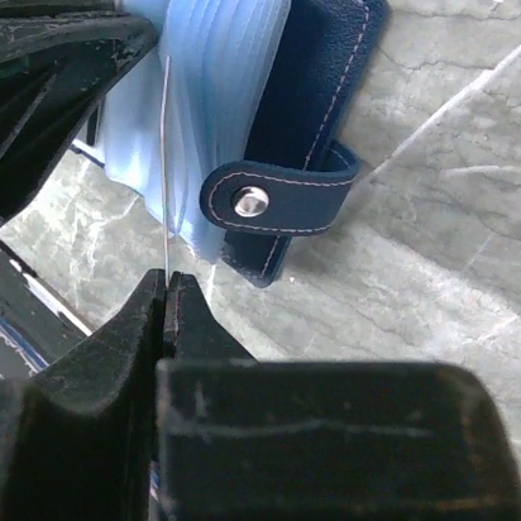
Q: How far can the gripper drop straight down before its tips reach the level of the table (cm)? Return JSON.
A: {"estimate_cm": 5.3}
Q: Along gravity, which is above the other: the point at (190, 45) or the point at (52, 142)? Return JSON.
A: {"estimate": "point at (52, 142)"}
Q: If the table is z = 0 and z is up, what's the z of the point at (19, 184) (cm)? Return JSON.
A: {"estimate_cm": 5.8}
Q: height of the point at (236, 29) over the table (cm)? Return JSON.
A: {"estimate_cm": 1.6}
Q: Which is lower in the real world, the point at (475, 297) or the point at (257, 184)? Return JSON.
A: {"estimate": "point at (475, 297)"}
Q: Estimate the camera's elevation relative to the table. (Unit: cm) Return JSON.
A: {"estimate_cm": 14.4}
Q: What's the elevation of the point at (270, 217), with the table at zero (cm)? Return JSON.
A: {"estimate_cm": 3.1}
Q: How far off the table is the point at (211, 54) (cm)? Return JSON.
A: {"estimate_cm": 1.7}
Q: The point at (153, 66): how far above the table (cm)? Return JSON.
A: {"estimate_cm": 1.5}
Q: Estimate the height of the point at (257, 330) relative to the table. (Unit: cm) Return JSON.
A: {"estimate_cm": 0.0}
